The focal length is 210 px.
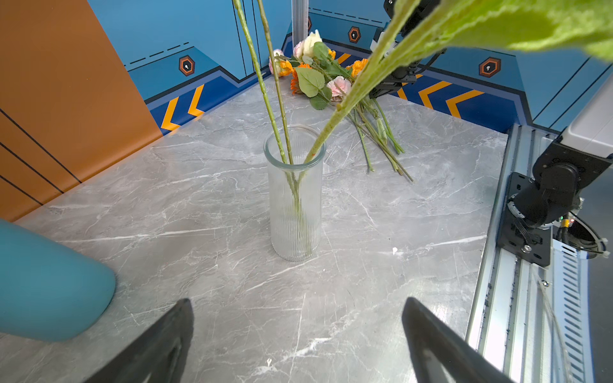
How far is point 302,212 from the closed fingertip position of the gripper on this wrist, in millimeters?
176

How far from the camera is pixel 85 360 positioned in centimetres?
28.0

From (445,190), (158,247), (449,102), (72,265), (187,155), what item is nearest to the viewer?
(72,265)

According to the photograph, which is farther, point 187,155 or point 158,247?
point 187,155

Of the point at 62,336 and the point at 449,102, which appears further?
the point at 449,102

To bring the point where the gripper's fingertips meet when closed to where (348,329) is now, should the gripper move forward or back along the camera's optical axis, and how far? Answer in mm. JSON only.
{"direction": "forward", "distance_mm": 206}

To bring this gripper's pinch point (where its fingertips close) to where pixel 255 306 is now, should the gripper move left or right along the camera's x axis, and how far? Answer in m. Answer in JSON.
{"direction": "left", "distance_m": 0.063}

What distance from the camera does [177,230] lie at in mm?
396

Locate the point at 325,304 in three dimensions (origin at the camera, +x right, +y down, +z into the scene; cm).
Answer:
(4.0, 16.3, 32.0)

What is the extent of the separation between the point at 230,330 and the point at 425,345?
0.964 ft

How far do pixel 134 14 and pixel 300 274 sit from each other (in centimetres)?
58.3

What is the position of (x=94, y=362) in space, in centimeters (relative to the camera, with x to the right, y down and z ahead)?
(-26.5, 21.2, 27.9)

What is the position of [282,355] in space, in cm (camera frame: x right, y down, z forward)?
(-2.2, 20.7, 28.3)

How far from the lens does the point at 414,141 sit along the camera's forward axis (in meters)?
0.545

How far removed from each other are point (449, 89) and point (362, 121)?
0.294m

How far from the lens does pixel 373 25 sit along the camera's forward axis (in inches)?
26.19

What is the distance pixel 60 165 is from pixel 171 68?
0.311 m

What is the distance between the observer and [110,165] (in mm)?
525

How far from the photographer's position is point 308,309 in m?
0.316

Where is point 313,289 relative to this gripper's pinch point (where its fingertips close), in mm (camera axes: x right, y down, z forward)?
(24, 97, 238)

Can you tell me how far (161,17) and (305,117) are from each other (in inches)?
15.33

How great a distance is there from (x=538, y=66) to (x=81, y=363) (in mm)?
999

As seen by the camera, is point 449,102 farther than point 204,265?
Yes

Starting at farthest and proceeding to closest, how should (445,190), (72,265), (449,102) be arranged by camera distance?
1. (449,102)
2. (445,190)
3. (72,265)

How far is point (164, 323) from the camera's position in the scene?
0.076 meters

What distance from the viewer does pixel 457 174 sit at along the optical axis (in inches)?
18.74

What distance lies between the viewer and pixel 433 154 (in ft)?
1.687
